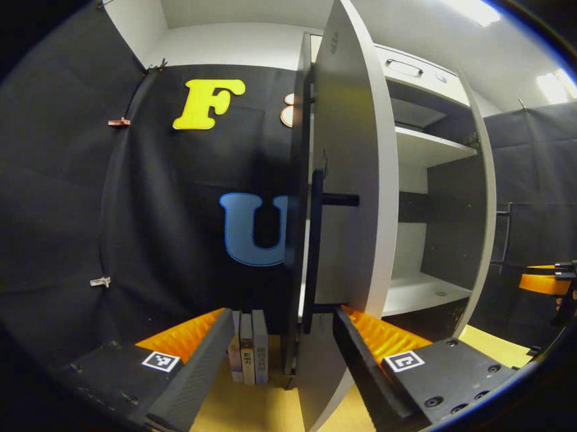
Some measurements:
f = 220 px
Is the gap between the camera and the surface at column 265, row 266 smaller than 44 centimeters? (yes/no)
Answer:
No.
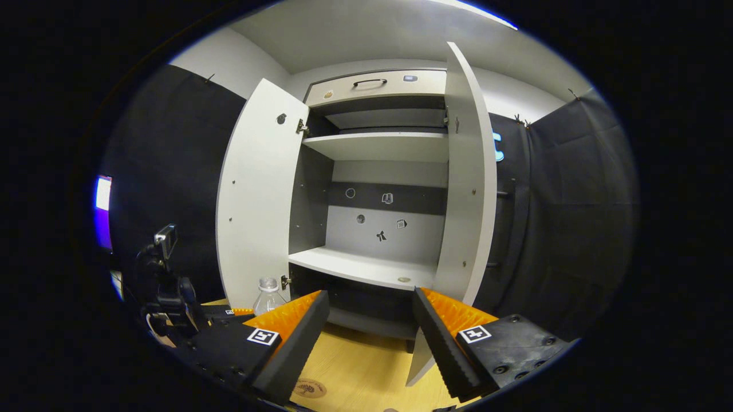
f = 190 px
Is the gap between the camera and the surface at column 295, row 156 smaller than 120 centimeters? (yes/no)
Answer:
Yes.
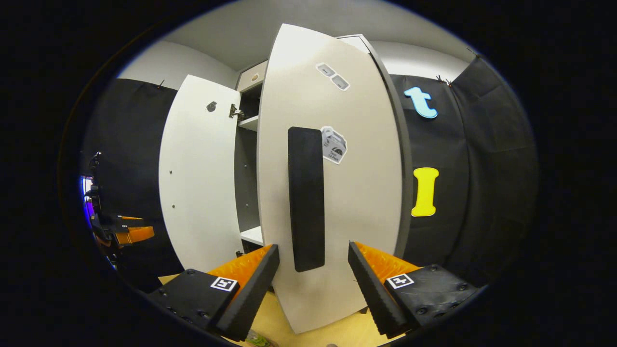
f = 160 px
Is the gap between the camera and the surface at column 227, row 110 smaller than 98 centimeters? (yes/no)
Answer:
Yes.
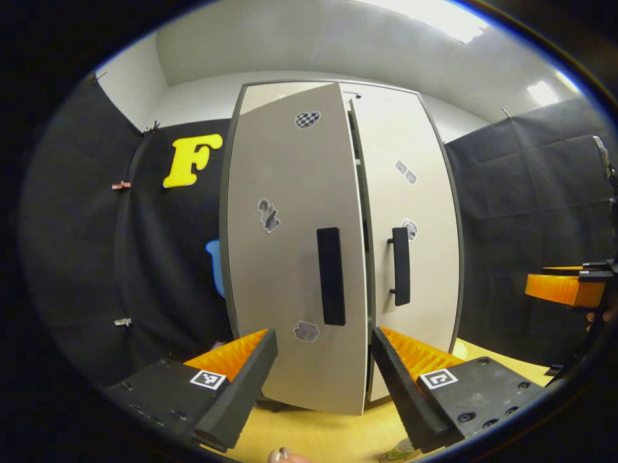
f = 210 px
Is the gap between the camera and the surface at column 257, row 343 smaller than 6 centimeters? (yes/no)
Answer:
No.
